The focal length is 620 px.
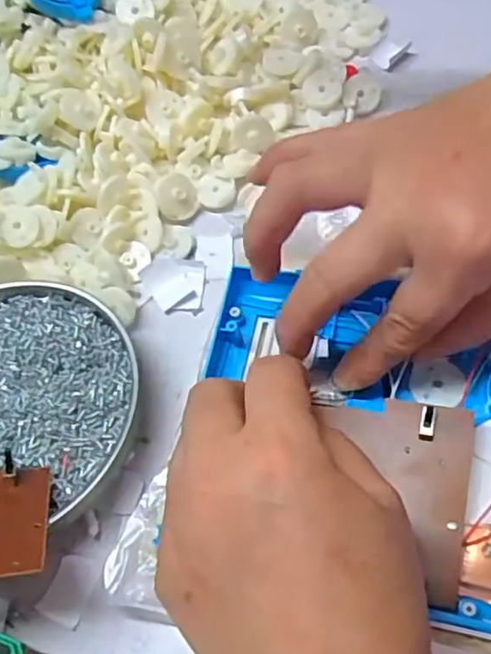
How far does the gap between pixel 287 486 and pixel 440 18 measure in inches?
13.39

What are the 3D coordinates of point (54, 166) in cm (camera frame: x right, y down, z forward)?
(-10.8, -9.0, 35.3)

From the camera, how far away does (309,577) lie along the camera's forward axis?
174 mm

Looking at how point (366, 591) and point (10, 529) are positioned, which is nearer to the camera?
point (366, 591)

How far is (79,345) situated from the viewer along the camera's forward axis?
0.314m

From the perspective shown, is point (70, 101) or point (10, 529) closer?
point (10, 529)

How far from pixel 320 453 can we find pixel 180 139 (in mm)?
239

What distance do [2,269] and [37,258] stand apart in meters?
0.021

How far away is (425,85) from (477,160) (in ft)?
0.657

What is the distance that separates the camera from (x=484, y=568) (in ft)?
0.743

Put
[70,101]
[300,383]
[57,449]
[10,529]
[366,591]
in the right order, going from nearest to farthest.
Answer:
[366,591], [300,383], [10,529], [57,449], [70,101]

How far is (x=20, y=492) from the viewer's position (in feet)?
0.902

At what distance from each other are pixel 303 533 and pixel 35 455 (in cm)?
16.9

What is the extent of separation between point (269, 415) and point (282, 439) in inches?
0.43

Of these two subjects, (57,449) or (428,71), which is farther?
(428,71)

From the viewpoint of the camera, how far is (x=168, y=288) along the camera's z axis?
33.8 cm

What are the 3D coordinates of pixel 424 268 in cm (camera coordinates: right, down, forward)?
(6.1, -2.0, 21.1)

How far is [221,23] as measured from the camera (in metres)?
0.392

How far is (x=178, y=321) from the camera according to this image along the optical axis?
332 millimetres

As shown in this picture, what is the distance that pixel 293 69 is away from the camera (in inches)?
14.92

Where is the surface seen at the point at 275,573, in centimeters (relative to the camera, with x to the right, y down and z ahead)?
(0.9, 7.1, 17.7)

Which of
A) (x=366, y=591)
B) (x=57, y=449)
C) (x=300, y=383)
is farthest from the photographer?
(x=57, y=449)

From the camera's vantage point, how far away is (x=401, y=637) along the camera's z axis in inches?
6.69
